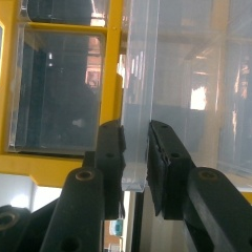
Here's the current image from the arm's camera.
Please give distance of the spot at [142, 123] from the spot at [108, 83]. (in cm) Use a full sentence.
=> The segment joining the spot at [142, 123] and the spot at [108, 83] has a length of 11.4 cm.
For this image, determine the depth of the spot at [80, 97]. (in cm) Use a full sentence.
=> Looking through the camera, the spot at [80, 97] is about 20.8 cm away.
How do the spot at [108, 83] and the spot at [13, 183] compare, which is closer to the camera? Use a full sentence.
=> Measured from the camera, the closer of the spot at [108, 83] and the spot at [13, 183] is the spot at [108, 83].
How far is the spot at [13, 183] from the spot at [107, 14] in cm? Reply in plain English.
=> Straight-line distance, the spot at [13, 183] to the spot at [107, 14]: 234.9 cm.
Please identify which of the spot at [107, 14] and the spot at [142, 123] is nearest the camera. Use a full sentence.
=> Of the spot at [107, 14] and the spot at [142, 123], the one in front from the camera's view is the spot at [142, 123].
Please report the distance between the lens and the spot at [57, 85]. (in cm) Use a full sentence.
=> The camera depth at the spot at [57, 85] is 20.9 cm.
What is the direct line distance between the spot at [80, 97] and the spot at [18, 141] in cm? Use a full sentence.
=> The straight-line distance between the spot at [80, 97] and the spot at [18, 141] is 6.9 cm.
